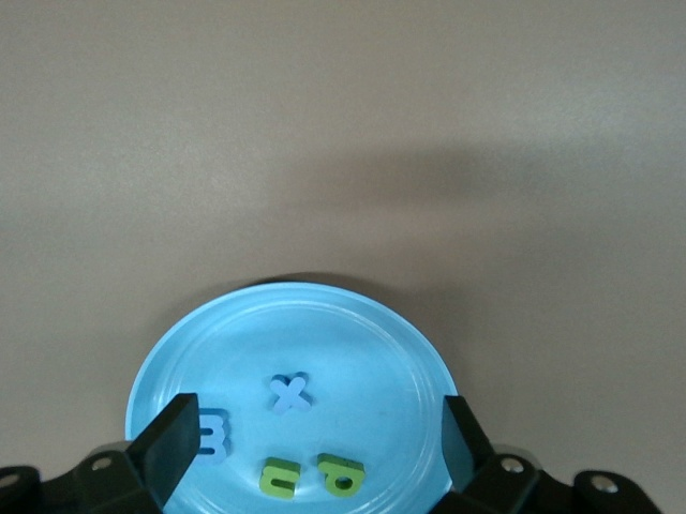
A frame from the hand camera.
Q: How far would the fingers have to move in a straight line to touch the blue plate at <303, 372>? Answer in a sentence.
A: The distance from the fingertips to the blue plate at <303, 372> is 9.8 cm.
